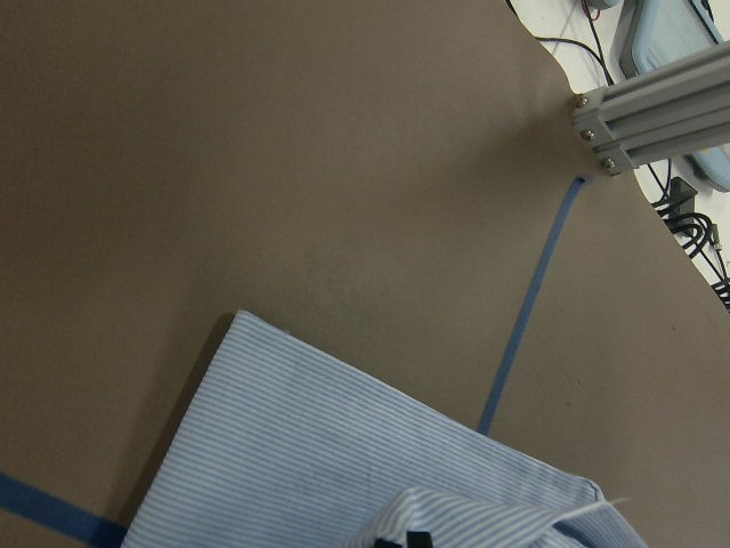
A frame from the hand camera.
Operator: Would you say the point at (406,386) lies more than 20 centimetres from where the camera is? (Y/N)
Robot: Y
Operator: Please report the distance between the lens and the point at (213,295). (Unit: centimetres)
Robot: 24.3 centimetres or so.
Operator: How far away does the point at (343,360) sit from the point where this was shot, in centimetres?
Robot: That's 28.0 centimetres.
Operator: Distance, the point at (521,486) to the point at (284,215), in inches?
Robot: Approximately 9.2 inches.
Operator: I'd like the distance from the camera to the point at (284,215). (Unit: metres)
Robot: Approximately 0.268 metres.
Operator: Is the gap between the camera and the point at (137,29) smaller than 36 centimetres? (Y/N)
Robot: Y
